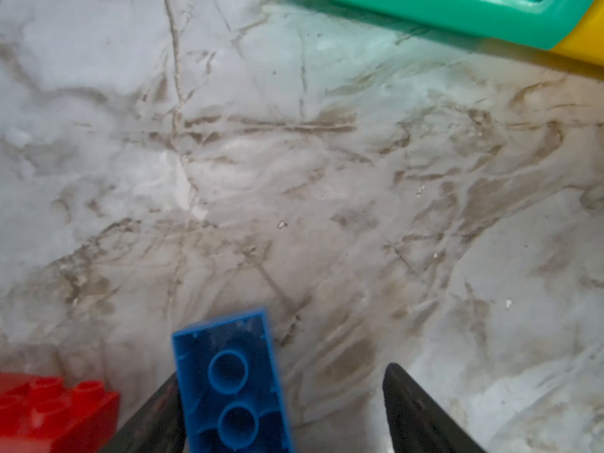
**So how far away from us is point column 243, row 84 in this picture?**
about 120 millimetres

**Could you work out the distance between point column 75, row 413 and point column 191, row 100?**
about 122 millimetres

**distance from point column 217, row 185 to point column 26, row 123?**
about 90 millimetres

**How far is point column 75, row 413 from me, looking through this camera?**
about 78 millimetres

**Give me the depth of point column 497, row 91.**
about 130 millimetres

